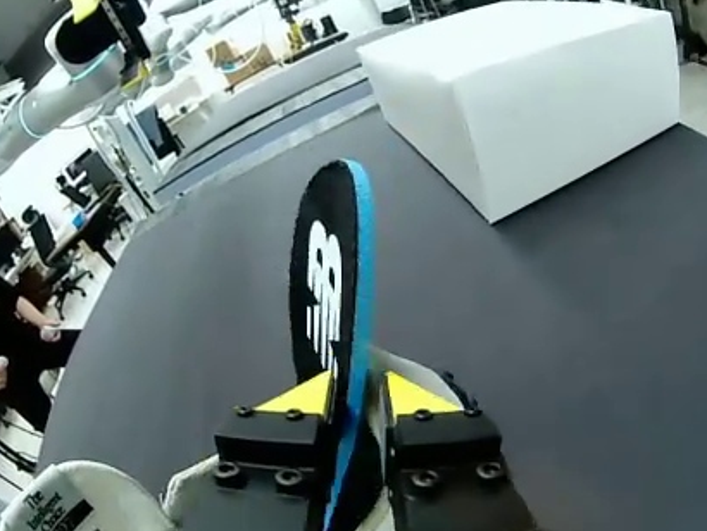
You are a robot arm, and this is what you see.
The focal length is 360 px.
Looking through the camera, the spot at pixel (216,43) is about 11.3 ft away.
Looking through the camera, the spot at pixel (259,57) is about 12.1 ft away.
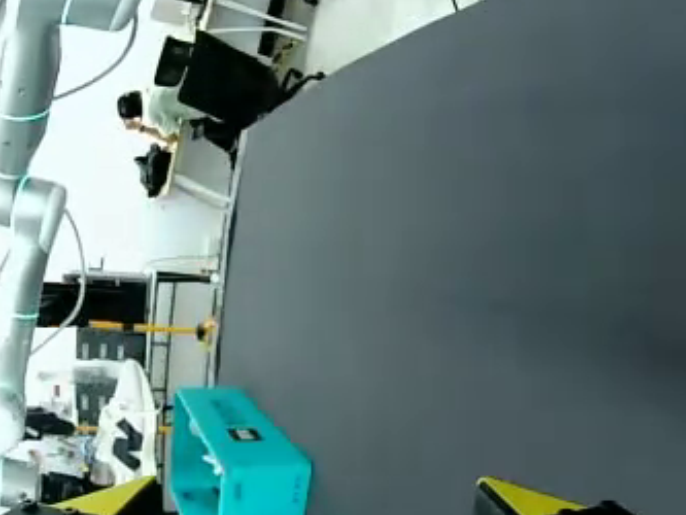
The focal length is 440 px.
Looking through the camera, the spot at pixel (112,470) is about 2.1 ft away.
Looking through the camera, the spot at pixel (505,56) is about 1.4 ft away.
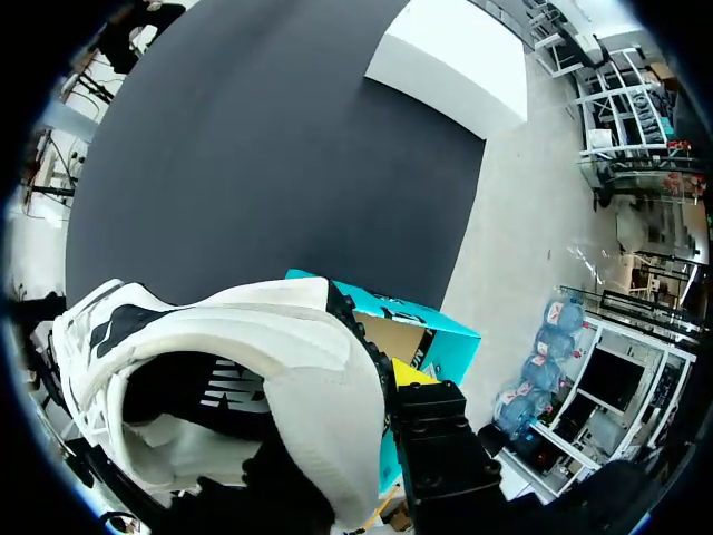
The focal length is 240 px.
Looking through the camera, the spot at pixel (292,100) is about 1.1 ft away.
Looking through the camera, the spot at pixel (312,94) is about 1.1 ft away.
